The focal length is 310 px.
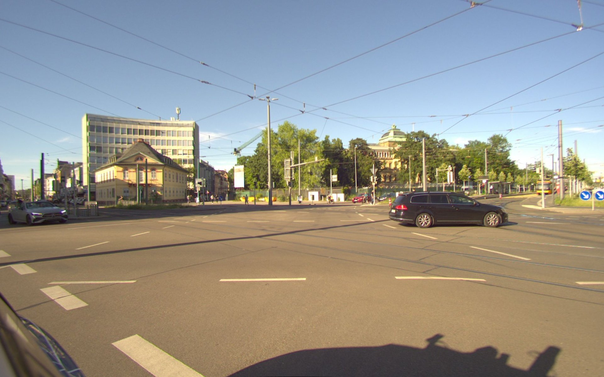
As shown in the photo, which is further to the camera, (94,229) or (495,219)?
(94,229)

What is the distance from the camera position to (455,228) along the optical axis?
482 inches

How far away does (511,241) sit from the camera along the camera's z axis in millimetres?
8867

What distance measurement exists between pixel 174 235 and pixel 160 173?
6684 centimetres

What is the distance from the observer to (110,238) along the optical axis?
1187 centimetres

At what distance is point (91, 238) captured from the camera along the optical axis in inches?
478

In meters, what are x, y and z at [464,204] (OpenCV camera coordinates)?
(6.64, 0.68, 12.50)

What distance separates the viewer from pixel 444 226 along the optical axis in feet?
42.0

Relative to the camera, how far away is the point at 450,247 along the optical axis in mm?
8183

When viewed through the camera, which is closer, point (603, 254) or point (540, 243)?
point (603, 254)

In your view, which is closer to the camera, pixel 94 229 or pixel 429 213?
pixel 429 213

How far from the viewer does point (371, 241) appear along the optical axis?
31.7 feet

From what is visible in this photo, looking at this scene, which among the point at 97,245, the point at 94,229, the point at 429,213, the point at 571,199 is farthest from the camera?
the point at 571,199

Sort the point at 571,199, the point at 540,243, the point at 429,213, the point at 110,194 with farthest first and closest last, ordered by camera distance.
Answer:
the point at 110,194 > the point at 571,199 > the point at 429,213 > the point at 540,243

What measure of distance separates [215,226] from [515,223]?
14.2m

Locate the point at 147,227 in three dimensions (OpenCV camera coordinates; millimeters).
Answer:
(-7809, 2032, 16352)

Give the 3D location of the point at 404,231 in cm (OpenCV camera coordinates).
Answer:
(410, 163, 1203)

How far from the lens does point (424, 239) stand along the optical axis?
10.0 m

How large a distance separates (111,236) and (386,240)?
10.7 metres

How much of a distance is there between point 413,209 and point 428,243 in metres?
3.69

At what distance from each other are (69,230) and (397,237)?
1600 centimetres

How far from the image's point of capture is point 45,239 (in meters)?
12.1

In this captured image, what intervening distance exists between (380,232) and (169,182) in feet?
251
